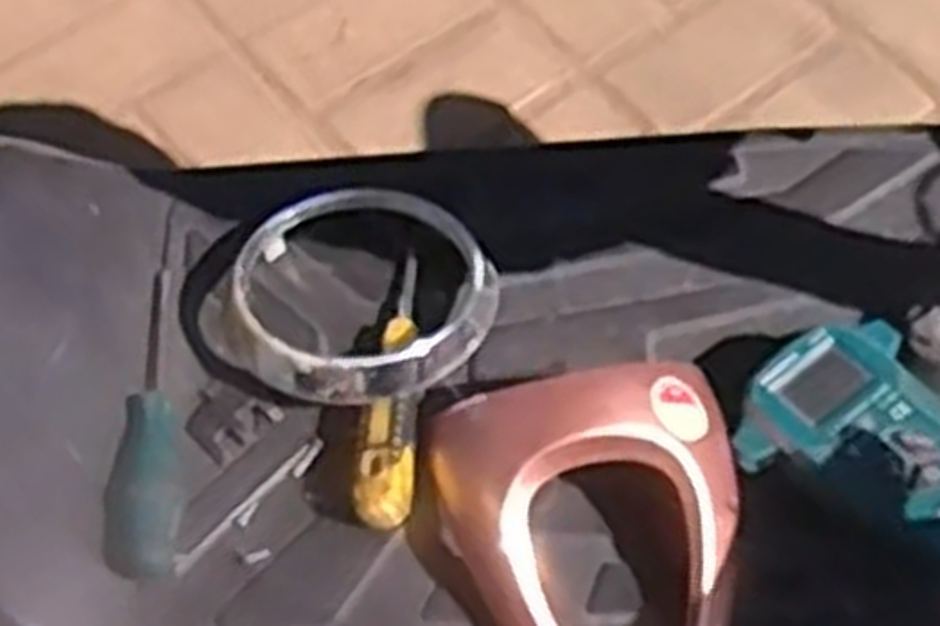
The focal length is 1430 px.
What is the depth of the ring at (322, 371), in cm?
61.0
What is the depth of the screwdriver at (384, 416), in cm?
59.4
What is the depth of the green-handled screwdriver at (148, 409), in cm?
60.5
